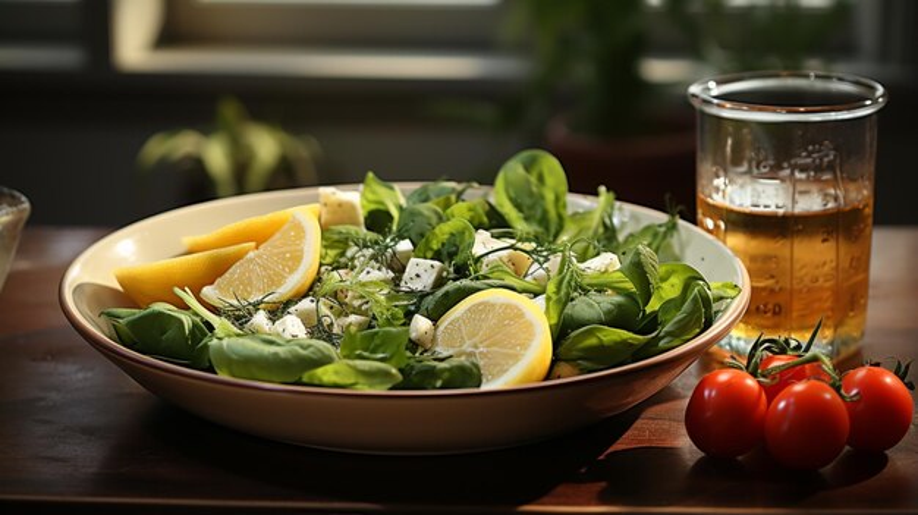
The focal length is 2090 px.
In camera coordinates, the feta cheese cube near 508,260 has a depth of 86.9 centimetres.
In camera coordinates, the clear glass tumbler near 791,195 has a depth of 89.6 centimetres.
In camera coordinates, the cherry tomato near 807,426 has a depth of 76.6 centimetres.
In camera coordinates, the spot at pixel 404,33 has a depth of 188.7 centimetres.
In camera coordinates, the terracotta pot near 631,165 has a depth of 158.3 centimetres.
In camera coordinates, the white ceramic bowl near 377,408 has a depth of 75.1 centimetres.
